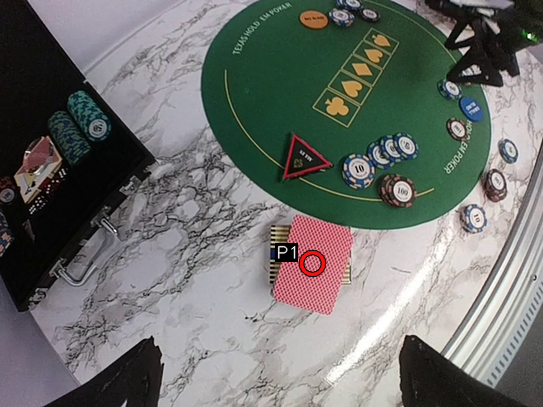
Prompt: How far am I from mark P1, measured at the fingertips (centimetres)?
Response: 20.0 cm

